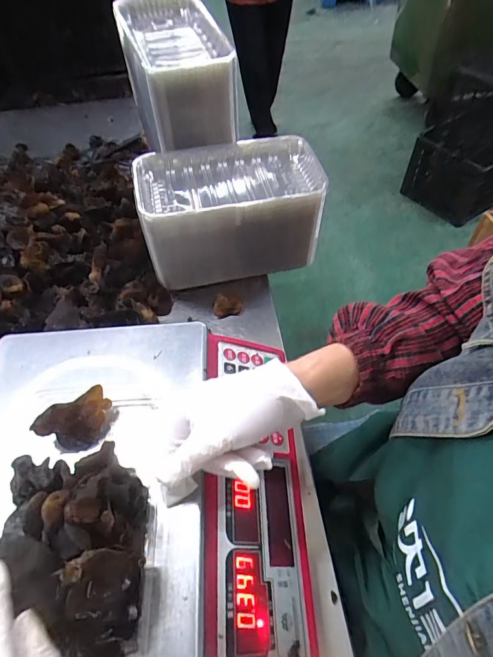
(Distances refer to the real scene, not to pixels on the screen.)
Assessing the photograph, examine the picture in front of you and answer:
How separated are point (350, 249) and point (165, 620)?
1.687 metres

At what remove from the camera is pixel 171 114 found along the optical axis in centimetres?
61.3

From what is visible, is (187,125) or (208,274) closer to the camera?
(208,274)

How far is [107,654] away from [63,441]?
0.160 meters

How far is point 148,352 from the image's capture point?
1.323ft

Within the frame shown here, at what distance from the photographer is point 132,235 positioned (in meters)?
0.584

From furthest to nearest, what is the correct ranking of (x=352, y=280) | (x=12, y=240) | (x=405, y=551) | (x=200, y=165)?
(x=352, y=280), (x=200, y=165), (x=12, y=240), (x=405, y=551)

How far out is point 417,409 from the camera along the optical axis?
0.923ft

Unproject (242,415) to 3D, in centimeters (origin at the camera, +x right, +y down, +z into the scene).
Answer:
(-0.2, 6.1, 27.8)

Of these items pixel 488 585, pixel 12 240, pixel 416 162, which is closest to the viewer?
pixel 488 585

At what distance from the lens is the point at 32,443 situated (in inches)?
14.30

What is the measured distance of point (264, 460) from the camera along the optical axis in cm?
29.2

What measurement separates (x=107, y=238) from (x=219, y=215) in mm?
217

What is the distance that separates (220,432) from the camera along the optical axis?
0.277m

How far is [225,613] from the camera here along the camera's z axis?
301mm

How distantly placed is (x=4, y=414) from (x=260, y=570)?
0.276m

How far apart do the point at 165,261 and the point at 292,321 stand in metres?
1.053

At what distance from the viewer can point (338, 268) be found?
1.712 metres

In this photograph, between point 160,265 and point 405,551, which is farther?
point 160,265

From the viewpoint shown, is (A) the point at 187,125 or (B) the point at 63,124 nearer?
(A) the point at 187,125

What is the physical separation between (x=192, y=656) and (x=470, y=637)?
0.566 feet

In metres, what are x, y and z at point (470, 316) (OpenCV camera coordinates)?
(0.184, -0.010, 0.326)

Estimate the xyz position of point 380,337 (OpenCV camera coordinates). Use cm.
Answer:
(11.0, 0.8, 32.5)
